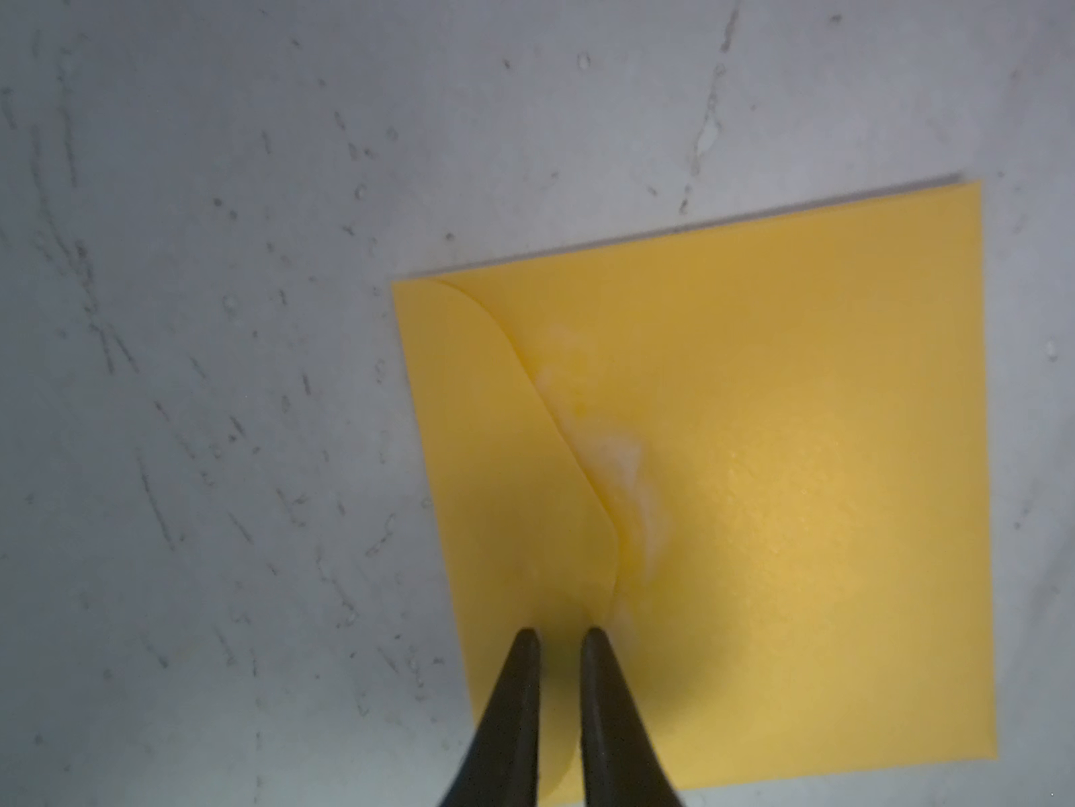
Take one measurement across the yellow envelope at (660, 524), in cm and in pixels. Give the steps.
Actual size ~ 11.2 cm
Edges: (445, 562), (986, 468)
Size in pixels = sqrt((986 - 445)**2 + (562 - 468)**2) = 549 px
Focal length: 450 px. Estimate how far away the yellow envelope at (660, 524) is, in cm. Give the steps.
Depth = focal length * actual size / size in pixels = 450 * 11.2 / 549 = 9.2 cm
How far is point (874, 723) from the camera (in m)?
0.097
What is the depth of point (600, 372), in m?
0.091
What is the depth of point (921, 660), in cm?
9.5
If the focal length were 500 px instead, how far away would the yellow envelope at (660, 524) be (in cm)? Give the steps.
Depth = focal length * actual size / size in pixels = 500 * 11.2 / 549 = 10.2 cm
